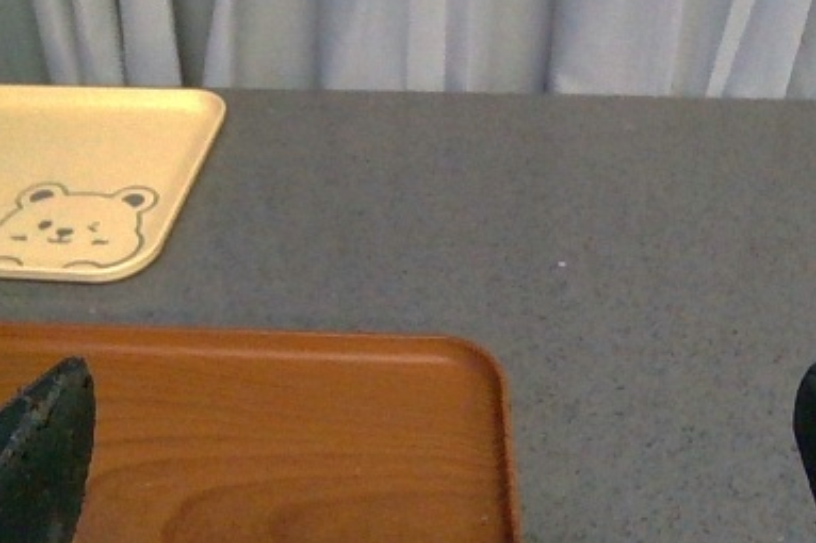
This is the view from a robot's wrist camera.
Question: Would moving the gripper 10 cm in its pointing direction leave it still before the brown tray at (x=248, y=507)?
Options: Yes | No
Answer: Yes

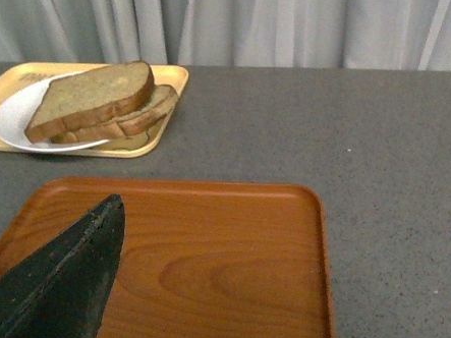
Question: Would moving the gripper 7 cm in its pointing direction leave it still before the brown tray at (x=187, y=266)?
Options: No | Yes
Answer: Yes

